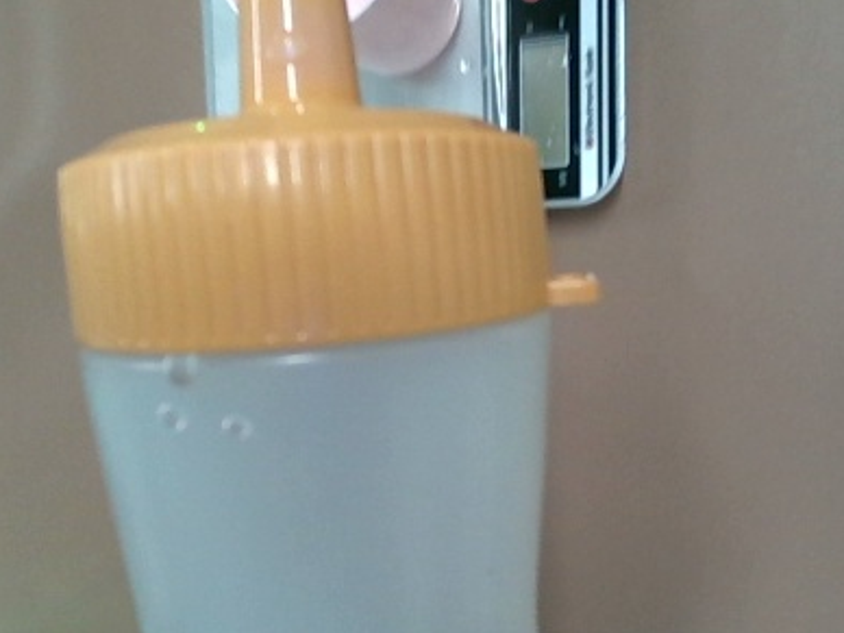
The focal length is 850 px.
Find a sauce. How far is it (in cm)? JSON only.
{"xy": [329, 573], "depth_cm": 9.1}
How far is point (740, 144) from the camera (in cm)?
35.2
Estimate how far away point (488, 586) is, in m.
0.101
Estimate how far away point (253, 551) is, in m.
0.089
